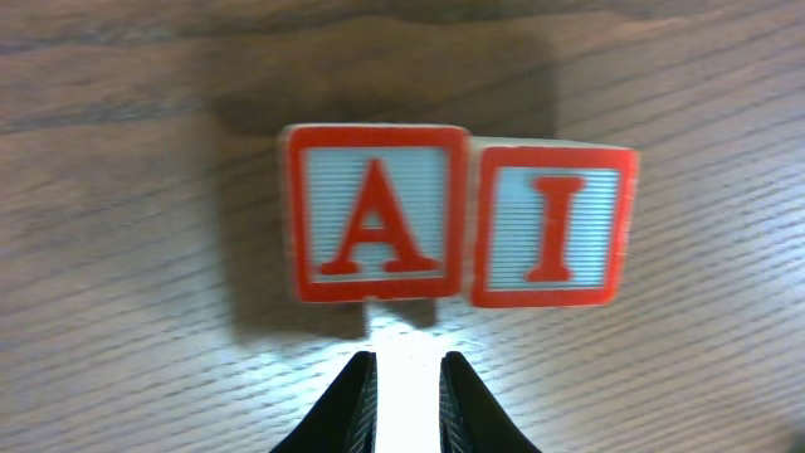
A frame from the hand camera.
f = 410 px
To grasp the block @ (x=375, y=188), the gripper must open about 2.9 centimetres.
